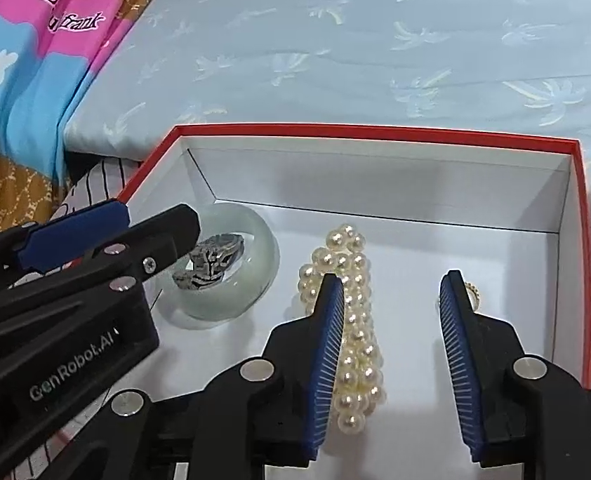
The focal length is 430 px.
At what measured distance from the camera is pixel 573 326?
0.435 feet

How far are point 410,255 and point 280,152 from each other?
90mm

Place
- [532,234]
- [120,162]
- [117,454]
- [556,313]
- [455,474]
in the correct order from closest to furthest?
[117,454], [455,474], [556,313], [532,234], [120,162]

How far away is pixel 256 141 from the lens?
0.777 ft

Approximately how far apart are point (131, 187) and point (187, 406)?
0.182 meters

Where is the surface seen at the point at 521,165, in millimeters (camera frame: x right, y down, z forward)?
(101, -32, 175)

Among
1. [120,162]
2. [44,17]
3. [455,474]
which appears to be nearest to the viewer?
[455,474]

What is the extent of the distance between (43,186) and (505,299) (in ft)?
1.327

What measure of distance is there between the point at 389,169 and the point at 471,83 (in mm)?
92

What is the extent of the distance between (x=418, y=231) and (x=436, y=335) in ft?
0.204

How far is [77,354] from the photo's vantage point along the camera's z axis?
0.083m

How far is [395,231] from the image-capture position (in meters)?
0.235

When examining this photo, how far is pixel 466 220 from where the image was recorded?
0.713 feet

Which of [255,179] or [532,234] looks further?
[255,179]

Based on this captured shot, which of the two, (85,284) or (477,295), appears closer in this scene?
(85,284)

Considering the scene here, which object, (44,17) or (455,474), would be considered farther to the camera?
(44,17)

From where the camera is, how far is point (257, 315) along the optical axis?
232 mm

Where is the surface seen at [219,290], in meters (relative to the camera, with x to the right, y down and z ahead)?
(-0.040, 0.026, 0.224)

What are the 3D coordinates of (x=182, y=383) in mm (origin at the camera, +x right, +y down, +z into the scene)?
(-63, 77, 220)

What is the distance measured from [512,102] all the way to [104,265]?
0.745 ft

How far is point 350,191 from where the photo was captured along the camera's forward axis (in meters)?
0.235

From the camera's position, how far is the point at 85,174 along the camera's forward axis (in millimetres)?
397

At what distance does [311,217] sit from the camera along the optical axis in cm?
25.9
